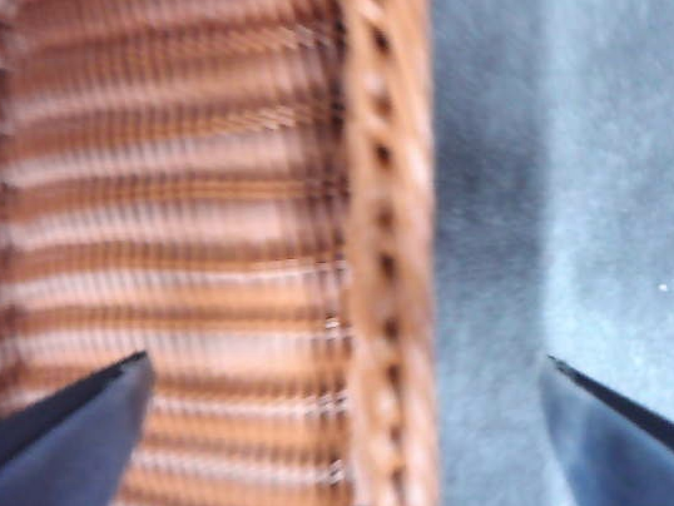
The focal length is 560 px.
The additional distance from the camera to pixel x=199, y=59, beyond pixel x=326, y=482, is 8.4 centimeters.
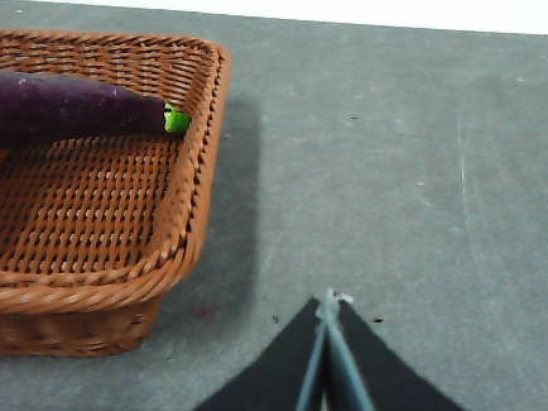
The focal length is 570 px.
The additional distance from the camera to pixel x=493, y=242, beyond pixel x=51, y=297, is 13.2 centimeters.
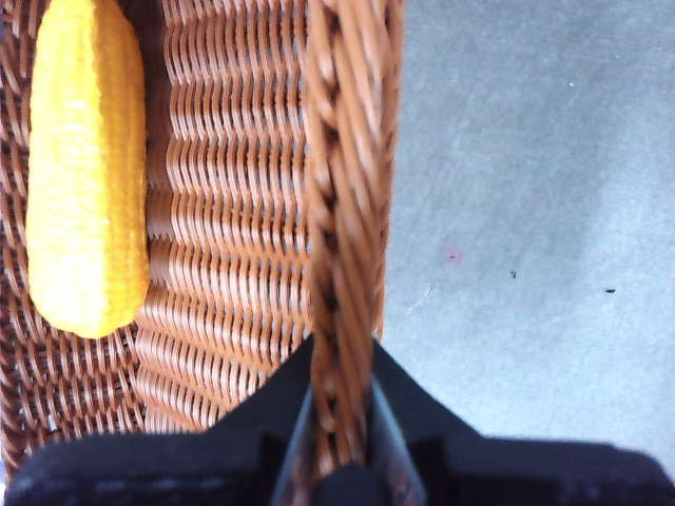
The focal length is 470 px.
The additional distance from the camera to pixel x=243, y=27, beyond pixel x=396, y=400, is 8.4 centimeters.
